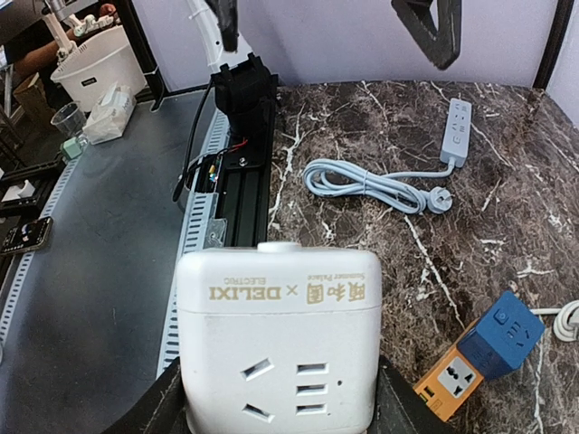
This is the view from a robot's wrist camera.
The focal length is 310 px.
From the camera's point of view, which is nearer: the cube @ column 279, row 325 or the white power strip @ column 459, row 132? the cube
Estimate depth: the spot at pixel column 286, row 411. 73 mm
At what distance from the camera does the spot at pixel column 363, row 68 appear? 654 mm
The spot at pixel column 95, row 79 and the spot at pixel column 251, row 66: which is further from the camera? the spot at pixel column 95, row 79
Can you measure the white power strip @ column 459, row 132 to the cube @ column 279, row 325? 517 mm
